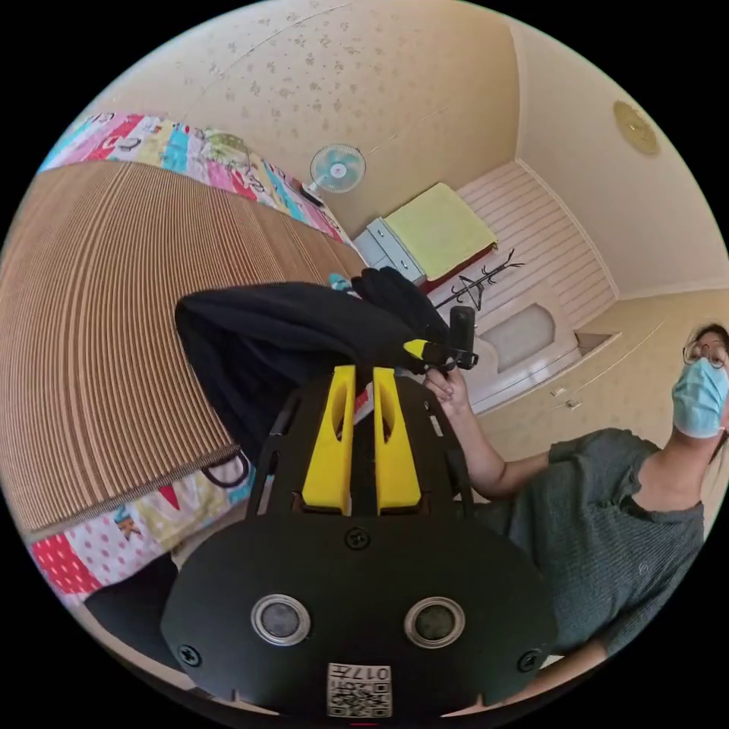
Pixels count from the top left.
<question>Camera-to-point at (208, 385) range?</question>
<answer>0.29 meters</answer>
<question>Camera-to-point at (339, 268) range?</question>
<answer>1.05 meters</answer>
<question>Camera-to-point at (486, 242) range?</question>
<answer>2.08 meters</answer>
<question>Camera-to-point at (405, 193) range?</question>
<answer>2.10 meters</answer>
